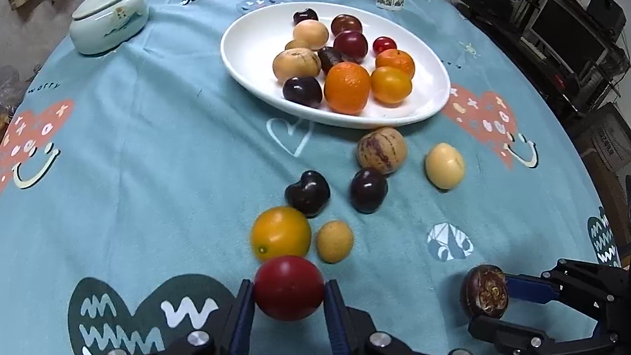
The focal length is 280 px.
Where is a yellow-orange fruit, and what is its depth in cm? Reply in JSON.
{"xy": [281, 232], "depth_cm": 15.6}
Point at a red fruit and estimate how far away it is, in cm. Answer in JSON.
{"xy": [289, 294], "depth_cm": 11.3}
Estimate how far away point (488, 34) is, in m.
0.749
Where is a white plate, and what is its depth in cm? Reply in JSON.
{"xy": [252, 67], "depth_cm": 25.7}
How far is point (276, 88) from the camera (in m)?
0.246
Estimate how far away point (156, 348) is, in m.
0.149
